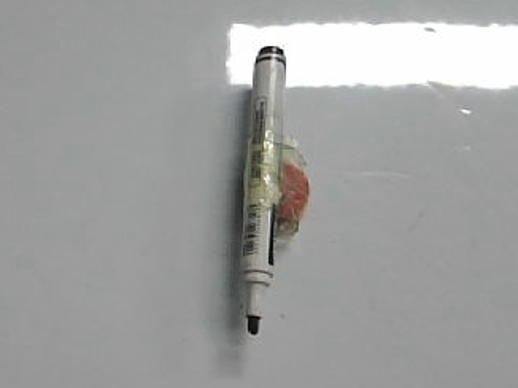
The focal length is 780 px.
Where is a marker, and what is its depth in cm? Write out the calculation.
Location: (262, 175)
Endpoints: (255, 334), (268, 47)
Size in the image = sqrt((268 - 255)^2 + (334 - 47)^2) = 287 px
True size ≈ 13.4 cm
Distance from the camera = focal length * true size / size in the image = 780 * 13.4 / 287 = 36.4 cm
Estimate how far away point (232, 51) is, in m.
0.386
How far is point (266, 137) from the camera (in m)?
0.352
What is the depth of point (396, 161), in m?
0.373
